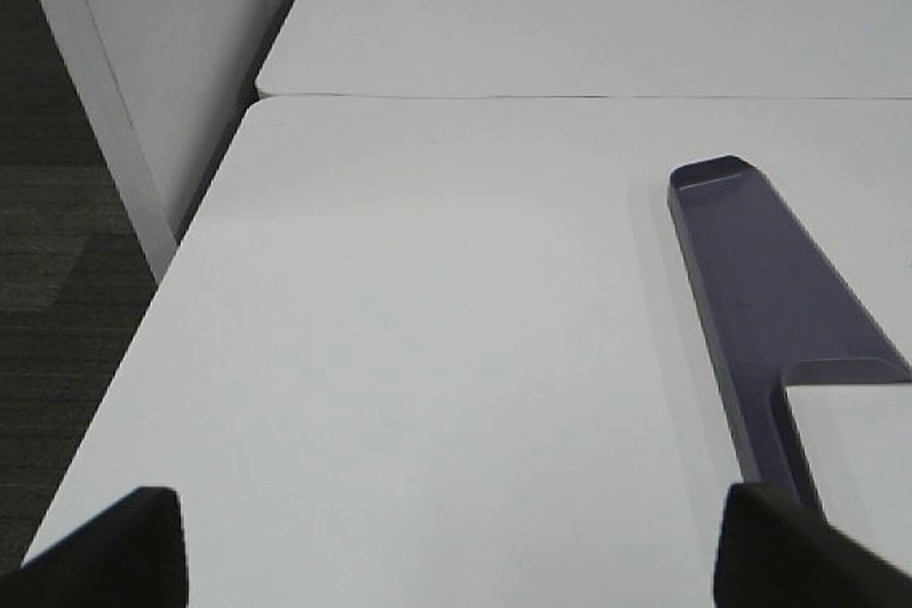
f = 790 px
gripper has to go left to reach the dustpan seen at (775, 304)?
No

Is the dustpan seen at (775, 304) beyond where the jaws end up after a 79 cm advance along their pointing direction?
No

